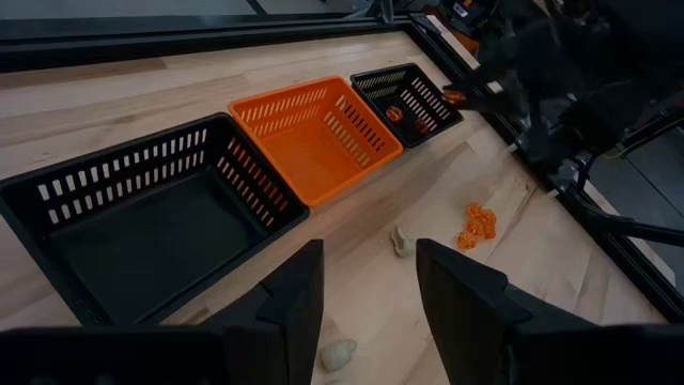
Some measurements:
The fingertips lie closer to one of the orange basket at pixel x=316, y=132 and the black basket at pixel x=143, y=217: the black basket.
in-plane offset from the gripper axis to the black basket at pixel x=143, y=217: Left 6.5 inches, then down 2.0 inches.
